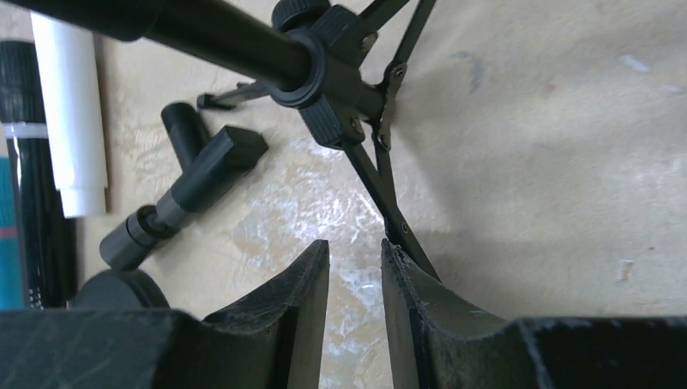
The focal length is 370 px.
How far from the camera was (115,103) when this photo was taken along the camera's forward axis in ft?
0.926

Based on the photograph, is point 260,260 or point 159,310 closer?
point 159,310

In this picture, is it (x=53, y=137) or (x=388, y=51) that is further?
(x=53, y=137)

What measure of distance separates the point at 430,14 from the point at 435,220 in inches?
3.53

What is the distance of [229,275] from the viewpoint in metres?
0.225

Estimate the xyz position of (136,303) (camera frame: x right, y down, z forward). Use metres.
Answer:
(-0.138, 0.073, 0.250)

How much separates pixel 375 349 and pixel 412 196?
0.076m

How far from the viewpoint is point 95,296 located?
0.271 meters

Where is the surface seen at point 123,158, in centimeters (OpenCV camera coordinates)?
(-16.1, -2.7, 27.8)

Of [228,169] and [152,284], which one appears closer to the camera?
[228,169]

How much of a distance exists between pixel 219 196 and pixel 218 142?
0.037 metres

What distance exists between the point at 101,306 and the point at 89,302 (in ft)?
0.050

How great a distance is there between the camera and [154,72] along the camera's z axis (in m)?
0.258

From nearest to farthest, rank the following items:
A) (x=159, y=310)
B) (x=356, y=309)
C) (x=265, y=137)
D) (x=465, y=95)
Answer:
(x=159, y=310) < (x=465, y=95) < (x=356, y=309) < (x=265, y=137)

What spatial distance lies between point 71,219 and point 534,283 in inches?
13.45

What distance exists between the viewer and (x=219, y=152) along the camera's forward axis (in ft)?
0.631

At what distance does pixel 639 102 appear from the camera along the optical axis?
0.409 feet

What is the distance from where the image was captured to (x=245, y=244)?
21.8 centimetres

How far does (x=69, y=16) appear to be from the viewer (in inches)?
2.65

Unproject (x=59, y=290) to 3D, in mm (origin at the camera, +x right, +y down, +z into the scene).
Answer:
(-227, 77, 301)

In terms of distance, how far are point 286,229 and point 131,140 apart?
151 millimetres

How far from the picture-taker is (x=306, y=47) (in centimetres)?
11.3

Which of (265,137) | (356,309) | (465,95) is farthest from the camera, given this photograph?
(265,137)
